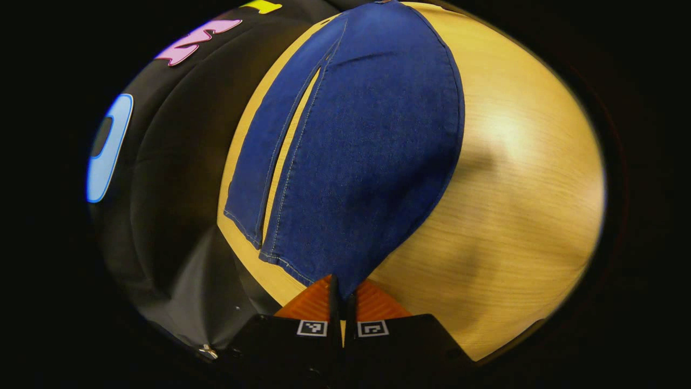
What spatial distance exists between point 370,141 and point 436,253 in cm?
10.0

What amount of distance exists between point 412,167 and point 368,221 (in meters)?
0.052

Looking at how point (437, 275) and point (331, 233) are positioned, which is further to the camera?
point (331, 233)

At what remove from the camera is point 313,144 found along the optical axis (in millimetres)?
162

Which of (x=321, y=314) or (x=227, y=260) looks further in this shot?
(x=227, y=260)

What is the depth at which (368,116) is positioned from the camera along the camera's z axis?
125 millimetres

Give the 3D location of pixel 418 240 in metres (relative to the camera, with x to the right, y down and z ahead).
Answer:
(0.047, 0.031, 0.101)

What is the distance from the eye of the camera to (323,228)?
0.147 meters

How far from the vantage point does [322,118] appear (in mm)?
158

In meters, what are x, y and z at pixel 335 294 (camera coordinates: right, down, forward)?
(-0.006, 0.072, 0.096)

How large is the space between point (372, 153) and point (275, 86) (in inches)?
11.44

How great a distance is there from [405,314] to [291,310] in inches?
2.40

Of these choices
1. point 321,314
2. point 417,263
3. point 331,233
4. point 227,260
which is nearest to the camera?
point 321,314

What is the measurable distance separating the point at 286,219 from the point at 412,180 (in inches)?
5.35

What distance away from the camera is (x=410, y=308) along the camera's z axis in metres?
0.095

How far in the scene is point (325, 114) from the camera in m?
0.156

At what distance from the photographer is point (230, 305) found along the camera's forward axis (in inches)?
10.70

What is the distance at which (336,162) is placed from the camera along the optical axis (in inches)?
5.60

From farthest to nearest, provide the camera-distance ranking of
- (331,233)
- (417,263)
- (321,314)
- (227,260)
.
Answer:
(227,260)
(331,233)
(417,263)
(321,314)

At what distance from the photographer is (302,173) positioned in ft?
0.555

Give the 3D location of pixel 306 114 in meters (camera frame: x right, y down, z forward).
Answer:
(-0.044, -0.109, 0.175)

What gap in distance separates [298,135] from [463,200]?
0.175 m

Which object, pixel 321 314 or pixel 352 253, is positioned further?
pixel 352 253
